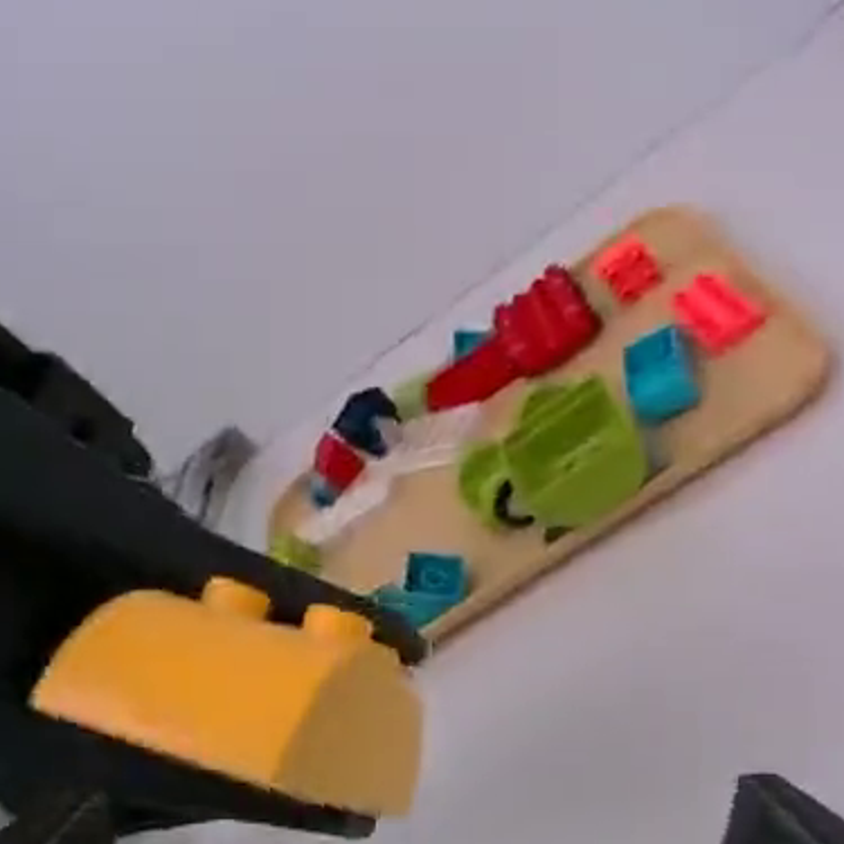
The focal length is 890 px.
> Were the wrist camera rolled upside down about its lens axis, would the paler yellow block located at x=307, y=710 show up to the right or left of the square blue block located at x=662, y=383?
right
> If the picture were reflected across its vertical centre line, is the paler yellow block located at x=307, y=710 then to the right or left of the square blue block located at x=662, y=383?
right
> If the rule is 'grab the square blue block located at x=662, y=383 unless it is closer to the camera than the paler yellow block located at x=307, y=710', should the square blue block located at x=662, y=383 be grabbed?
yes
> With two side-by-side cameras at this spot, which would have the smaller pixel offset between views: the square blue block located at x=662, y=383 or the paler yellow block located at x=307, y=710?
the square blue block
